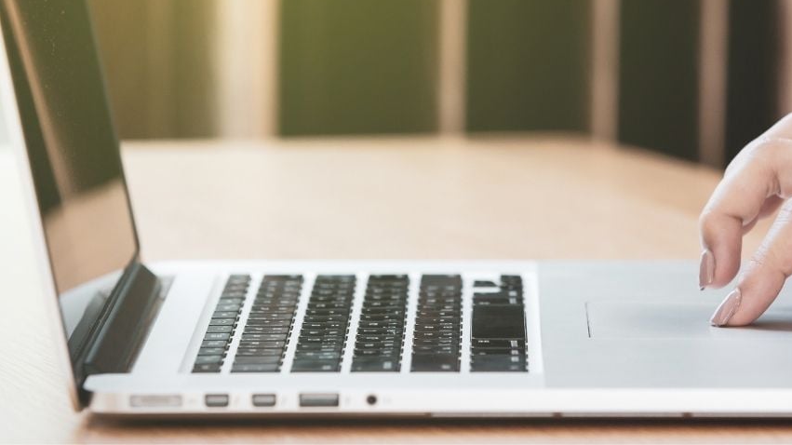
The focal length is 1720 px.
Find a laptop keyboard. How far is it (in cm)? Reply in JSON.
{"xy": [369, 324], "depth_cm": 52.9}
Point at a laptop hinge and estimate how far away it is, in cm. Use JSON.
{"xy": [118, 327], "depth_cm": 52.5}
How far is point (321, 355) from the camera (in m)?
0.499
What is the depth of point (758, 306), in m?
0.539
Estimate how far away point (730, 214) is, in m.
0.553
